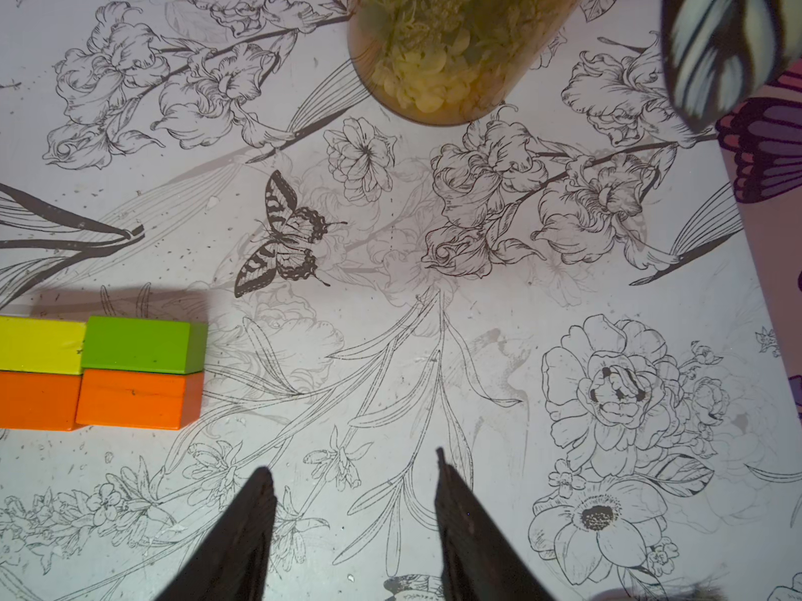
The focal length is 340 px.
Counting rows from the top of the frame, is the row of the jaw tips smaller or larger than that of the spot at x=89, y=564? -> smaller
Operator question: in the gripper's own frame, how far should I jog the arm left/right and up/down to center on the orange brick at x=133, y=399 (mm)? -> left by 132 millimetres, then down by 53 millimetres
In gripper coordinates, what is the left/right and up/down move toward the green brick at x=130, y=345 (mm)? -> left by 137 millimetres, then down by 28 millimetres
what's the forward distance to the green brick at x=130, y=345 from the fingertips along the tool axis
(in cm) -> about 10.5 centimetres
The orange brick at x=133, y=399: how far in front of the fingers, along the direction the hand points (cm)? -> about 8.9 centimetres
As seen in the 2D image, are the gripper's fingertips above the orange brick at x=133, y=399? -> no
